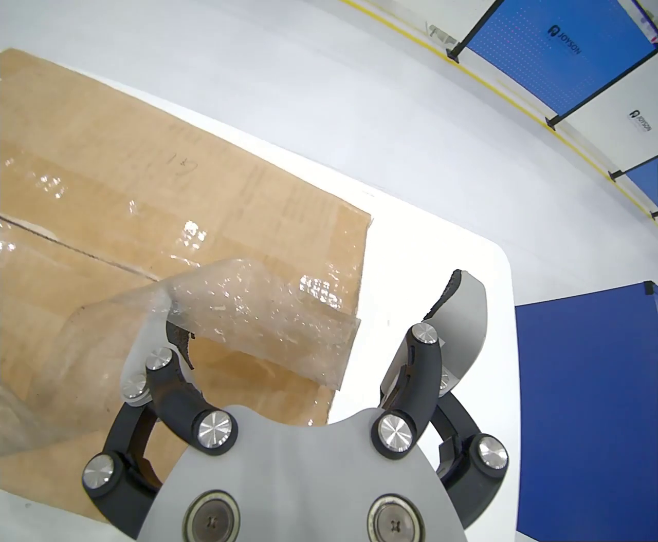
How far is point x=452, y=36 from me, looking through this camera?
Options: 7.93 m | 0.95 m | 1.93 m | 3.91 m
1.93 m
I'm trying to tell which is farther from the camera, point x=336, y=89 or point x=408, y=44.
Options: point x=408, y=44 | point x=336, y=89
point x=408, y=44
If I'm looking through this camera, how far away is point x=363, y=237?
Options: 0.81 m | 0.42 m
0.42 m
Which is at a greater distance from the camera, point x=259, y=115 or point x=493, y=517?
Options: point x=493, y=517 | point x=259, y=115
point x=259, y=115
